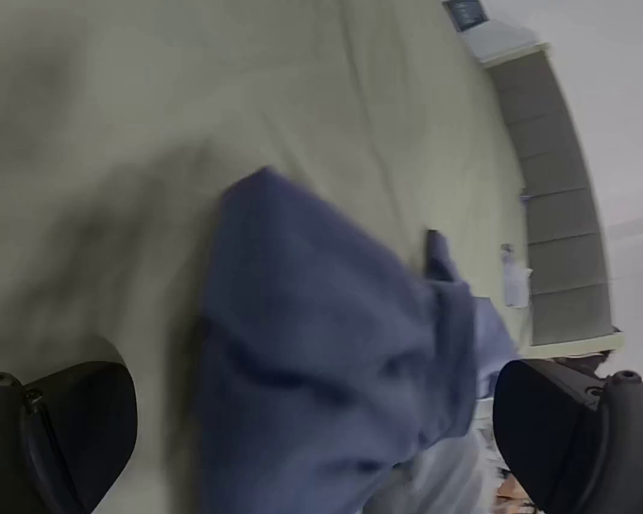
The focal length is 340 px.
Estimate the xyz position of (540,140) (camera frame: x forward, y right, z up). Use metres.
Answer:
(1.054, 0.824, 0.407)

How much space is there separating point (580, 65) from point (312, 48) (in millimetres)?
1662

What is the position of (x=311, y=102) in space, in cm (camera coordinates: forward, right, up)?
(20.0, -0.6, 9.7)

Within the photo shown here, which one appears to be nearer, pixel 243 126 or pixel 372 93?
pixel 243 126

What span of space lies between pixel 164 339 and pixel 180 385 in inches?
0.71

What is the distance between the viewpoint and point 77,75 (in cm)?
8.0

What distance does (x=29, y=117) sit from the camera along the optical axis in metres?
0.07

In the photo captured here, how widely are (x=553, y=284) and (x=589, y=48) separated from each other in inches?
43.84

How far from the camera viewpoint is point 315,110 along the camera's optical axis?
8.03 inches

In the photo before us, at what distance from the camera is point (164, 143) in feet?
0.36

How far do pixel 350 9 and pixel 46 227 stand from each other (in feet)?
1.11

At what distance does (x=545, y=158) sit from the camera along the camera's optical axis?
104.8cm

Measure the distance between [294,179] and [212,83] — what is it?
0.07 m

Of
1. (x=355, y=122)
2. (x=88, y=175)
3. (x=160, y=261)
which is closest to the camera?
(x=88, y=175)

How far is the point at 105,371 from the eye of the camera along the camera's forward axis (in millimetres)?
72

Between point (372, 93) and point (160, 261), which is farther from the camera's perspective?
point (372, 93)

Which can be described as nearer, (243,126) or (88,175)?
(88,175)

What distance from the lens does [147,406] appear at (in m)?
0.10

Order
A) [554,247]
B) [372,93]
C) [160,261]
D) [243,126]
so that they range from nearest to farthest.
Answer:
[160,261], [243,126], [372,93], [554,247]

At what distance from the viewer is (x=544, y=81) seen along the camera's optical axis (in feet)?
3.48

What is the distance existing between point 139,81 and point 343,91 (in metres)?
0.18

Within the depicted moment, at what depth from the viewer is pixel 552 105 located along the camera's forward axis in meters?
1.05

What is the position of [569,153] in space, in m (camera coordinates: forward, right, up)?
(1.012, 0.930, 0.348)
